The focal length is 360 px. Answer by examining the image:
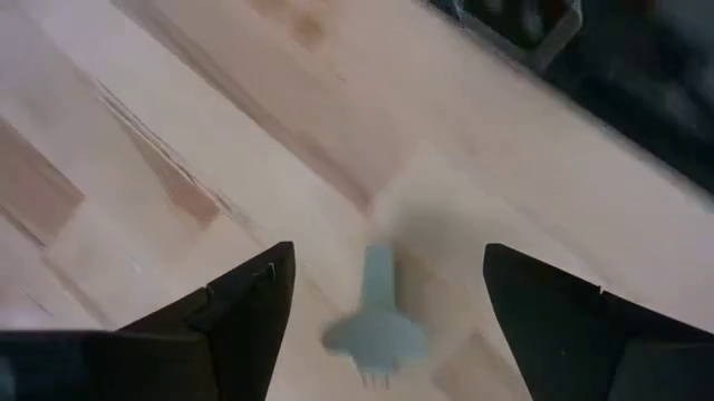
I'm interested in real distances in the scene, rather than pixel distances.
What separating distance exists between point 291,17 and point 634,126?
0.557ft

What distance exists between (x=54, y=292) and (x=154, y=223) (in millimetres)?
69

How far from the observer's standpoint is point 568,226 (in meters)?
0.160

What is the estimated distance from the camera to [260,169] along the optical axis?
181mm

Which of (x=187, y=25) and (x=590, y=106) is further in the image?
(x=187, y=25)

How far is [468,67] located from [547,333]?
5.17 inches

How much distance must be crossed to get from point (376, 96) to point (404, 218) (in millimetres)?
61

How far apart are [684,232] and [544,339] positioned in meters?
0.127

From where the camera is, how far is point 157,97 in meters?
0.191

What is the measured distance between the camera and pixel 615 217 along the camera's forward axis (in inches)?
6.22

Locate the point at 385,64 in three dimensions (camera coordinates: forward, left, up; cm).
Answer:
(17.5, -1.3, 6.8)

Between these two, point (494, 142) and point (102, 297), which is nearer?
point (494, 142)

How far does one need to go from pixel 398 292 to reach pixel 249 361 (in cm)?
10.3

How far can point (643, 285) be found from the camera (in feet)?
0.508

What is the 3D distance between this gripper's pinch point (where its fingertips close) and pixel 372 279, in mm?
61

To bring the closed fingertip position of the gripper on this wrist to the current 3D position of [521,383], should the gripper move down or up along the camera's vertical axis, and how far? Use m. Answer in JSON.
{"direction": "down", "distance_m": 0.061}

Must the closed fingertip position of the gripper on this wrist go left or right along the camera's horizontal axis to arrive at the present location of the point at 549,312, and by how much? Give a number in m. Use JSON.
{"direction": "right", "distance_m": 0.030}

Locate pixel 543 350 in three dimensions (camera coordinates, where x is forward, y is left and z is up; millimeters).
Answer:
(78, -40, -32)

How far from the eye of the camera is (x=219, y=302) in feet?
0.229

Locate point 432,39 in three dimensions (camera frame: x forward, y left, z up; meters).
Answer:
(0.173, -0.035, 0.079)

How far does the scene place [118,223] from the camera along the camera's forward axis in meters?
0.190

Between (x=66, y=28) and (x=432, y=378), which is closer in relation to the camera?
(x=432, y=378)

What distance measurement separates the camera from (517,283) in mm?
88

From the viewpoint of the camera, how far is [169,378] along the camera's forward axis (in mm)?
49

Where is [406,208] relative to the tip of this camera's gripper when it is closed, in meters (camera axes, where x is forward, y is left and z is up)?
(0.060, -0.012, 0.017)
